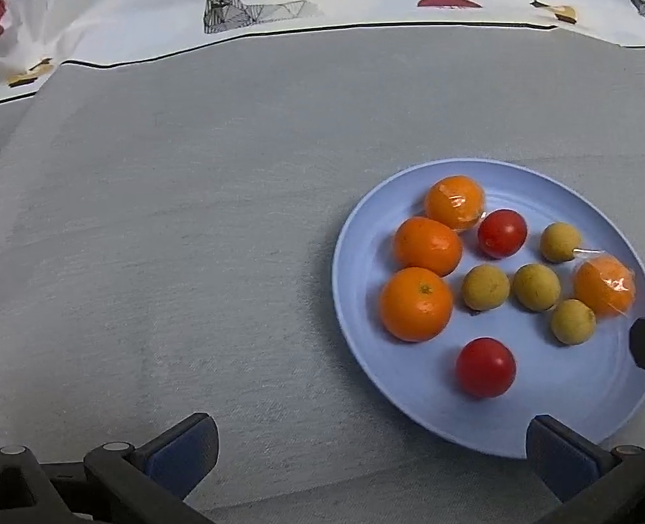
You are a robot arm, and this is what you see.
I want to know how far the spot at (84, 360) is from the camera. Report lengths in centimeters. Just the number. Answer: 24.5
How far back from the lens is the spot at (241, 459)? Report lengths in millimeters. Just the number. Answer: 218
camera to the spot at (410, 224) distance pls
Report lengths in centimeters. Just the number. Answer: 26.6
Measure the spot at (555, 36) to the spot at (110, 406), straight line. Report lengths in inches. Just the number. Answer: 22.0
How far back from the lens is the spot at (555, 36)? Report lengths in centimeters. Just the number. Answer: 46.1
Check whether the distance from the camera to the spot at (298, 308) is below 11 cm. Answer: no
